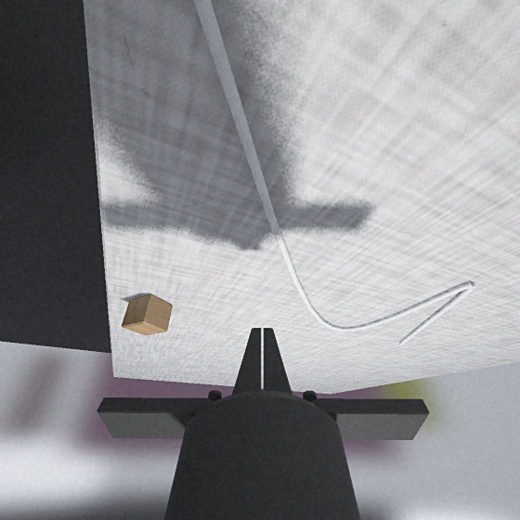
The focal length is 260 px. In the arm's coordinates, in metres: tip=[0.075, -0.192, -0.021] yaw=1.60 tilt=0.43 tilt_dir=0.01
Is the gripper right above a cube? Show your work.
Cube: at (147, 315)
Going straight down, the gripper lands at: (262, 254)
Error right in the image ~ -0.097 m
Error up in the image ~ -0.060 m
Image right, in the arm's axes = (cos(yaw), sin(yaw)) = (cos(1.60), sin(1.60)) = (-0.029, 1.000)
Image up, in the arm's axes = (-sin(yaw), cos(yaw)) = (-1.000, -0.029)
Move = error right * image right + error up * image up = -0.097 * (-0.029, 1.000) + (-0.060) * (-1.000, -0.029) = (0.063, -0.095) m
New position = tip + move = (0.075, -0.192) + (0.063, -0.095) = (0.138, -0.287) m
Length of the move = sqrt(0.063**2 + (-0.095)**2) = 0.114 m
Lined up (within 0.02 m)? 0.114 >= 0.02, so no
